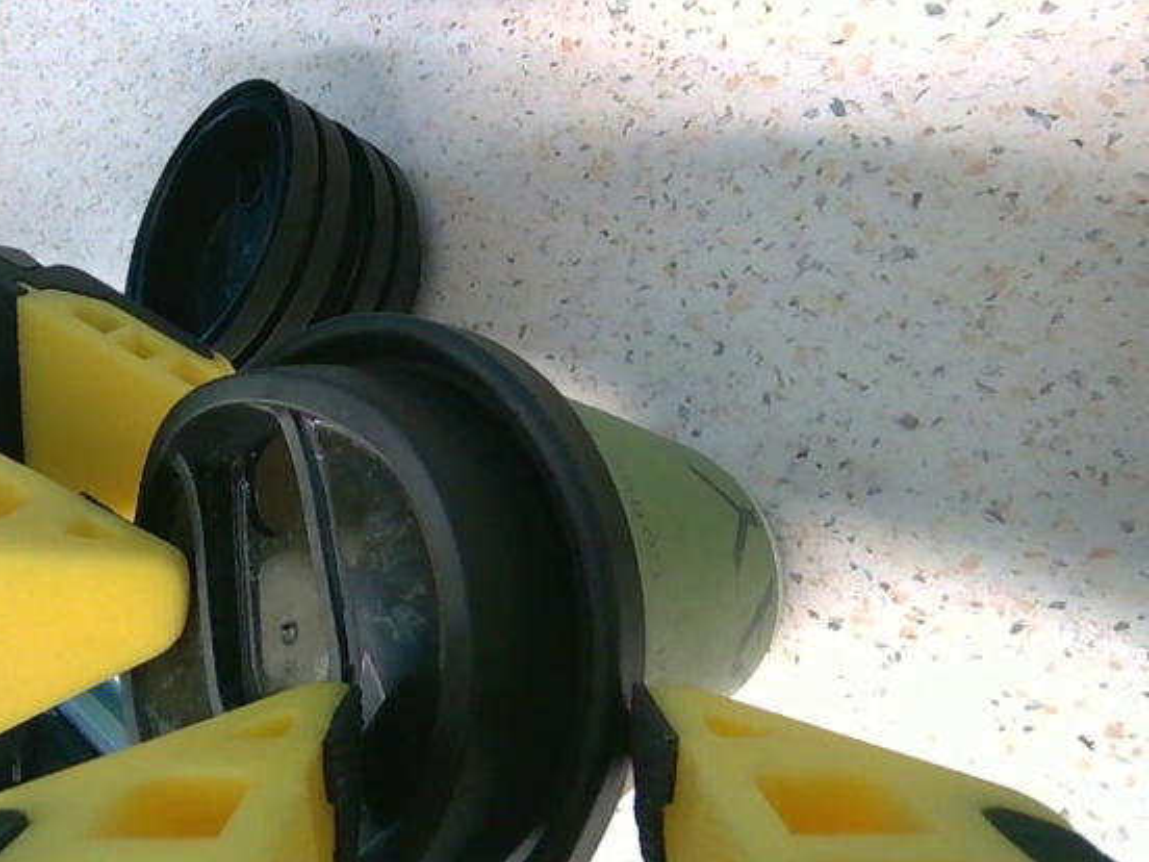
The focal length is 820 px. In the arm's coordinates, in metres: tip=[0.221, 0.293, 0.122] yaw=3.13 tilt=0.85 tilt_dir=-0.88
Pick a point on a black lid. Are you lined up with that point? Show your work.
Black lid: pixel (440, 604)
Going straight down, the gripper lands at: (498, 725)
Error right in the image ≈ -0.001 m
Error up in the image ≈ 0.014 m
Image right, in the arm's axes = (cos(yaw), sin(yaw)) = (cos(3.13), sin(3.13)) = (-1.000, 0.012)
Image up, in the arm's axes = (-sin(yaw), cos(yaw)) = (-0.012, -1.000)
Move = error right × image right + error up × image up = -0.001 × (-1.000, 0.012) + 0.014 × (-0.012, -1.000) = (0.001, -0.014) m
Target = tip + move = (0.221, 0.293) + (0.001, -0.014) = (0.222, 0.279) m
Length of the move = √(0.001² + (-0.014)²) = 0.014 m
Lined up (within 0.02 m)? 0.014 < 0.02, so yes
